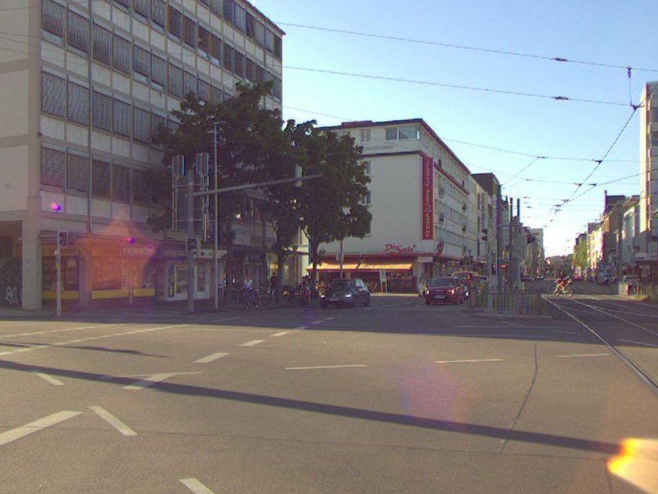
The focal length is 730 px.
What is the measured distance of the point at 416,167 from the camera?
2805 inches

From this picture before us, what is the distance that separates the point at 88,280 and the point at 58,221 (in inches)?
129

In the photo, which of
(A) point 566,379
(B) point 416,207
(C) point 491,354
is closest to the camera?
(A) point 566,379

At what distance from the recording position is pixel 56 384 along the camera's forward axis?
29.0 feet

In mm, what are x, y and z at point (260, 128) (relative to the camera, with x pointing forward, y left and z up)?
(37660, 3582, 5901)

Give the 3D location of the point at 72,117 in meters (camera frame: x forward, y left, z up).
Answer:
(31.07, 11.34, 5.58)

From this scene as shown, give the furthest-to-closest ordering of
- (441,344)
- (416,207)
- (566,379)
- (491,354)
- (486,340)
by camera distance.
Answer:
1. (416,207)
2. (486,340)
3. (441,344)
4. (491,354)
5. (566,379)

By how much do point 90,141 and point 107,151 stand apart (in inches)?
56.7

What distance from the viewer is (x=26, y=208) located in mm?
28879

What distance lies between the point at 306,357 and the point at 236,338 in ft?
12.6

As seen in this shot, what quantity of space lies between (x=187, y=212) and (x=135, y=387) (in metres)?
24.4

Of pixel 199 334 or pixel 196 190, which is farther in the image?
pixel 196 190

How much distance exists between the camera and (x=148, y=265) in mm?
37582

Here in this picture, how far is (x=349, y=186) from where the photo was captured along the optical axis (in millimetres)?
51247

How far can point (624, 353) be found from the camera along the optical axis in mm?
14898

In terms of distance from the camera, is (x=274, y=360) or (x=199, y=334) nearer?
(x=274, y=360)

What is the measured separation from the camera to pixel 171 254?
36405 mm

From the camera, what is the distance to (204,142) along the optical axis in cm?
3536

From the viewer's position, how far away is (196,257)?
39.0 meters

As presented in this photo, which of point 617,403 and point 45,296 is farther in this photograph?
point 45,296

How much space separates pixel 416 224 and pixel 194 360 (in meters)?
60.4

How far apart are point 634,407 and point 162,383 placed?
5478mm

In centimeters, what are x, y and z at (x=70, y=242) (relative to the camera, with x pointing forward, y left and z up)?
(3235, 1195, 22)
